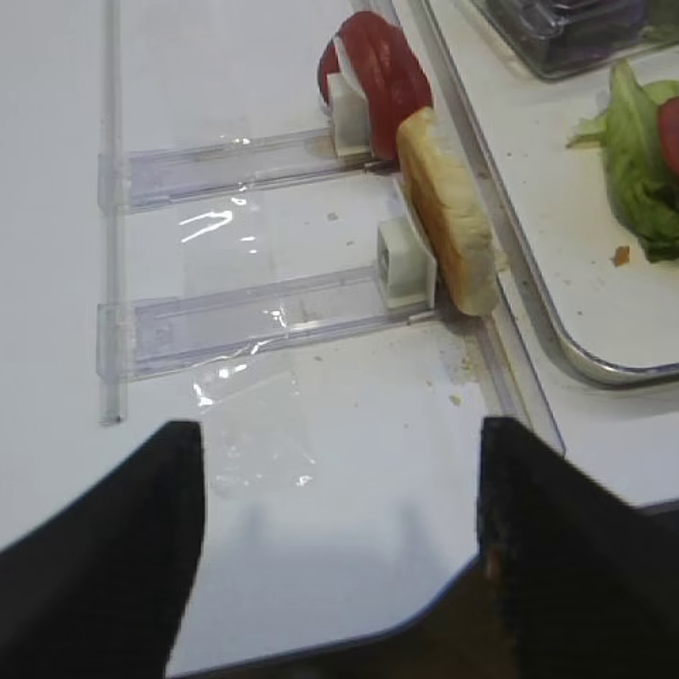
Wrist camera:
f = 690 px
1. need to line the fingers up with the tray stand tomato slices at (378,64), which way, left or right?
right
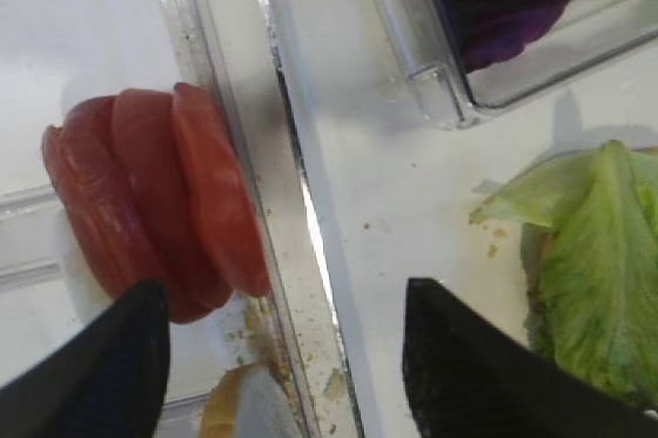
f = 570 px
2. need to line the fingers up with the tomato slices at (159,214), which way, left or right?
left
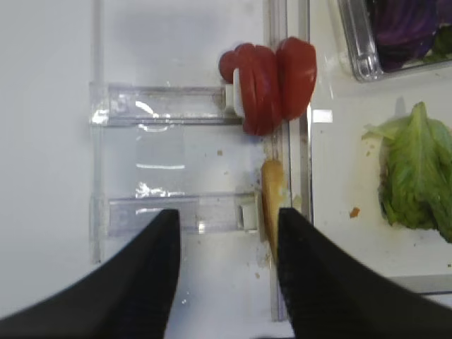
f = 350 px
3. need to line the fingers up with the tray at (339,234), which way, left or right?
right
